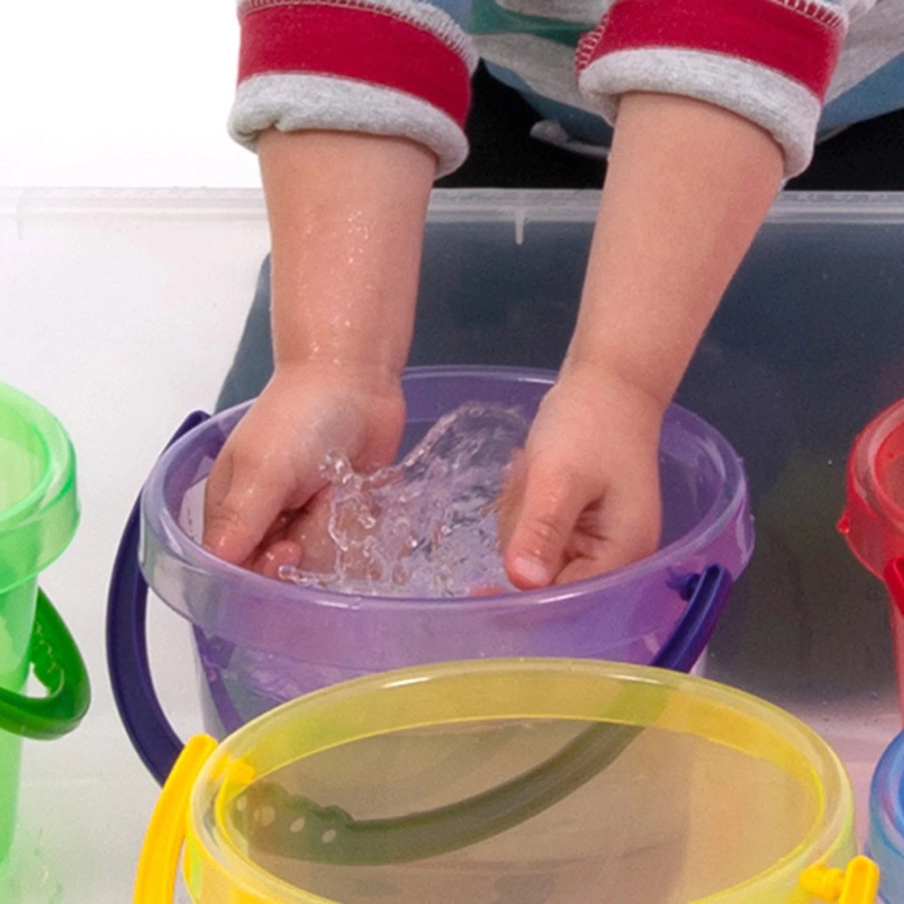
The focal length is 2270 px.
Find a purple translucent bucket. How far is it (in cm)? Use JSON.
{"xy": [401, 633], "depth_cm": 60.4}
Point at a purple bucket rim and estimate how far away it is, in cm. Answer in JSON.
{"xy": [498, 600], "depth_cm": 59.9}
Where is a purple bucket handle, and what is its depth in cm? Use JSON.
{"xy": [138, 665], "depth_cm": 67.3}
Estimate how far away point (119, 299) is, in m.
0.84
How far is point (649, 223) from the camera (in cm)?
66.8
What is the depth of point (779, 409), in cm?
81.2
